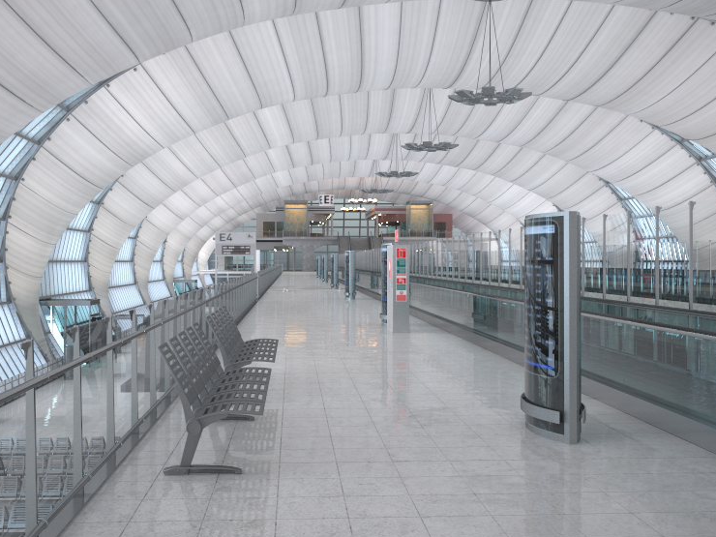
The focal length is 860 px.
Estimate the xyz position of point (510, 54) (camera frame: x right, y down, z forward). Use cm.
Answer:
(819, -1150, 4611)

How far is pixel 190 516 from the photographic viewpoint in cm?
498

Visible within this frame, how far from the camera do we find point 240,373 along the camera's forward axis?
25.5 ft

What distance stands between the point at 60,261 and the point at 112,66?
95.3 feet

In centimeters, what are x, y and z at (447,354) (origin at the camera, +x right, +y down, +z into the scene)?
(141, 136, 1360)

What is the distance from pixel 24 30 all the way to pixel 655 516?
86.0ft

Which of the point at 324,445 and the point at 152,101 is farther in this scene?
the point at 152,101

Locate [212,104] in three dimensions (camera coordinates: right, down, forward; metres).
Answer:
(-7.91, -8.93, 46.33)

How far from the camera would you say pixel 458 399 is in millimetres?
9225

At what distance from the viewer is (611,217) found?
1312 cm

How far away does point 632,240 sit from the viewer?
486 inches

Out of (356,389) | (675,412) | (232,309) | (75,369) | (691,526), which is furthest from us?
(232,309)

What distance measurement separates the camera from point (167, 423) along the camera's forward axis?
7.81m

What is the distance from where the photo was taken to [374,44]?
44453mm

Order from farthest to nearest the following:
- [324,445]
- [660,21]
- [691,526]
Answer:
[660,21], [324,445], [691,526]

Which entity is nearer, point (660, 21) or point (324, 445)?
point (324, 445)

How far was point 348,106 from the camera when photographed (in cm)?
6294

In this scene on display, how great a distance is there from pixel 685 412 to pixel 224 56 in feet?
128

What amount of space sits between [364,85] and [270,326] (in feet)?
107

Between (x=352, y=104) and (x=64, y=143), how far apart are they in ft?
80.9

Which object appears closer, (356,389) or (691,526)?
(691,526)

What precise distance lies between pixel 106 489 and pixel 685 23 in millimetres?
43812

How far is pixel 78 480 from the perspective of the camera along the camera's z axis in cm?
537
